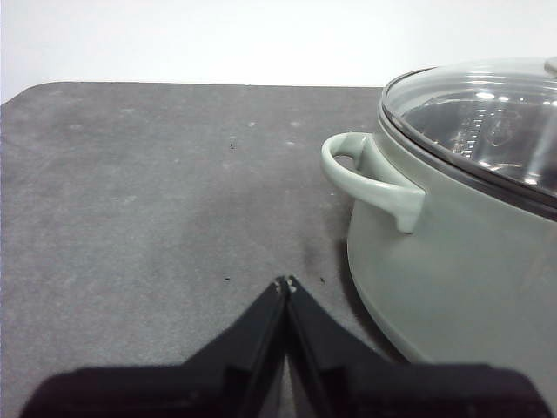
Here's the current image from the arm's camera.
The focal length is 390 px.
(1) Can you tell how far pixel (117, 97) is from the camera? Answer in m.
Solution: 0.654
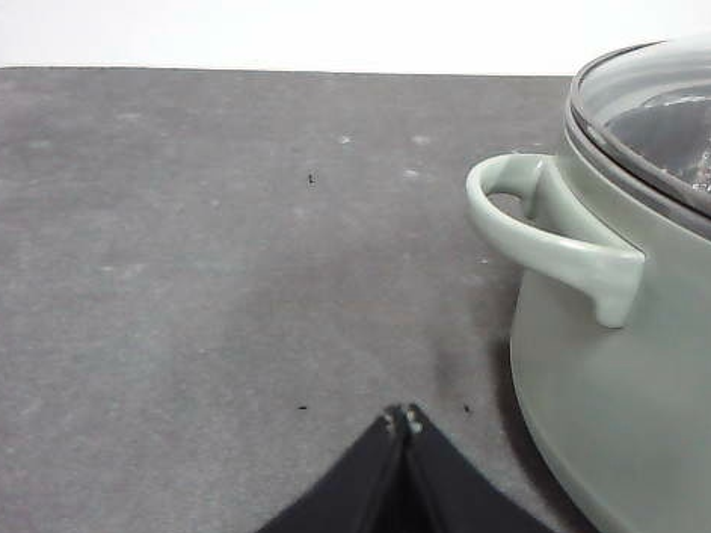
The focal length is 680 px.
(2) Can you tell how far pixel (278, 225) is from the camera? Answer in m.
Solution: 0.455
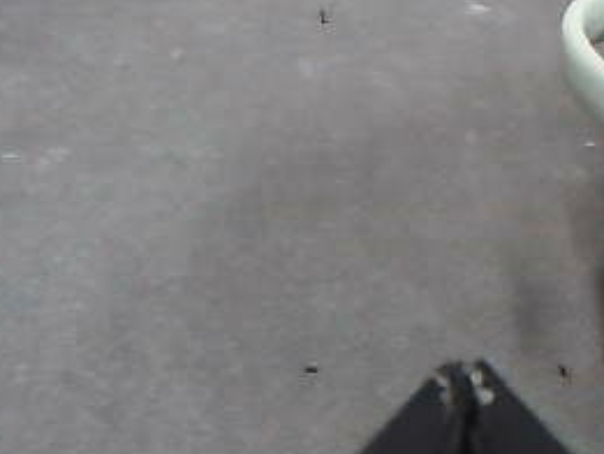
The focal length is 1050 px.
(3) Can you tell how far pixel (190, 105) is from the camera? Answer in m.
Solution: 0.443
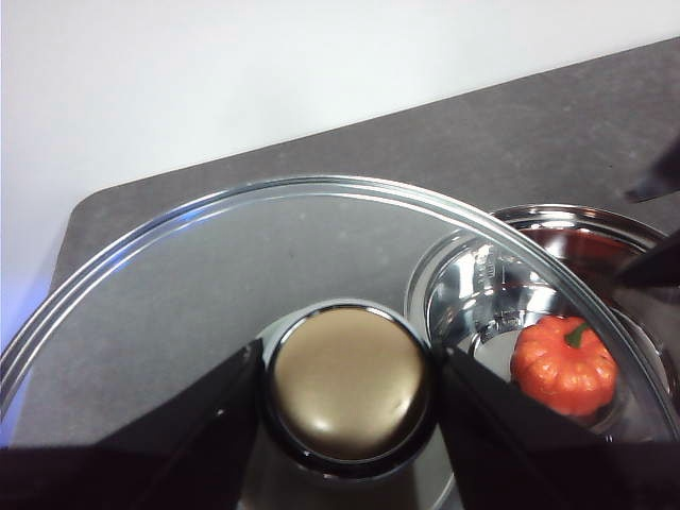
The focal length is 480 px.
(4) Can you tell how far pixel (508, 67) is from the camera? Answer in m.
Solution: 0.857
